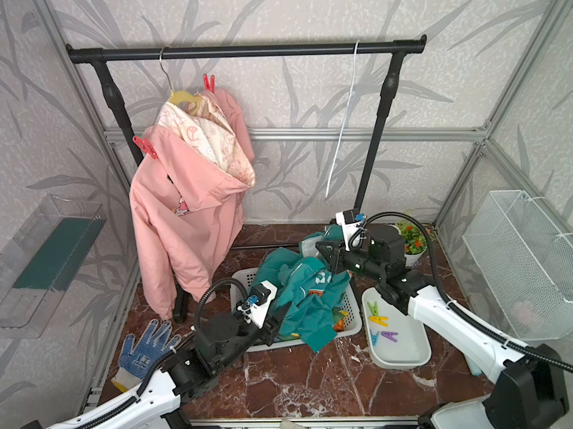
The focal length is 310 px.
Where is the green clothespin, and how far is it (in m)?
(374, 312), 0.967 m
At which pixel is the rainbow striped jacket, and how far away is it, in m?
(339, 315), 0.880 m
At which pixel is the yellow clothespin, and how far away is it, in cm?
(374, 318), 95.1 cm
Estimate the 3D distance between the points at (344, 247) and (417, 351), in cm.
45.2
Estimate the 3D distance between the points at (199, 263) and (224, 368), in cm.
27.9
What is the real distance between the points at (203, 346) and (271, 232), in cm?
75.0
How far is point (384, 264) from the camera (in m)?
0.62
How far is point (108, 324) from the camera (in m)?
1.01
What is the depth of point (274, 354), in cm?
89.8
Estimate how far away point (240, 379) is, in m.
0.85
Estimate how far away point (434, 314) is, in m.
0.53
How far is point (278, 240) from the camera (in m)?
1.18
